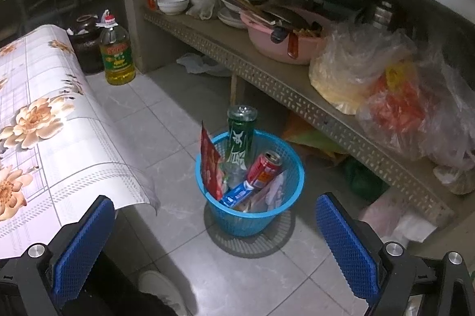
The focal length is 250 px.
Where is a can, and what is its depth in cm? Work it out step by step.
Location: (266, 165)
Opposite edges: (250, 184), (277, 154)
Size in pixels = sqrt((277 - 250)**2 + (184 - 154)**2) = 40 px
Physical size ~ 10.4 cm
Depth = focal length * physical size / size in pixels = 250 * 10.4 / 40 = 65.0 cm
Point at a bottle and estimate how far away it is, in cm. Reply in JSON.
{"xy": [115, 42], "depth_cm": 104.2}
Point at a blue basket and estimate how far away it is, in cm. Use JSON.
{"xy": [240, 224], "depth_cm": 55.5}
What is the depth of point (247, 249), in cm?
62.9
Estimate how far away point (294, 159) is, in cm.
59.1
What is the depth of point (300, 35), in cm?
50.8
